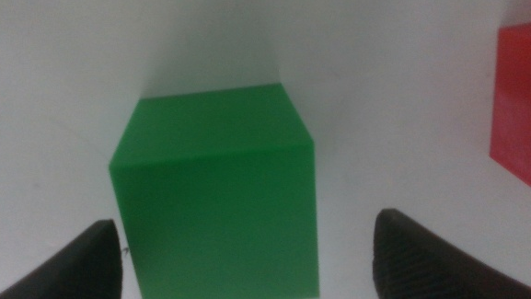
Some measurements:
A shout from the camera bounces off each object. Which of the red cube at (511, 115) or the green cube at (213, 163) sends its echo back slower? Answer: the red cube
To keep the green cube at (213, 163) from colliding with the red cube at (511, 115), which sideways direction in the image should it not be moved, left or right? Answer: right
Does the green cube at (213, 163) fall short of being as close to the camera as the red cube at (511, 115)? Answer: no
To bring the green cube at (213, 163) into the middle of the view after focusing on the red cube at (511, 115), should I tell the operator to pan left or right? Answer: left
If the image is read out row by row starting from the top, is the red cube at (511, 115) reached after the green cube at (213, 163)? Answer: no
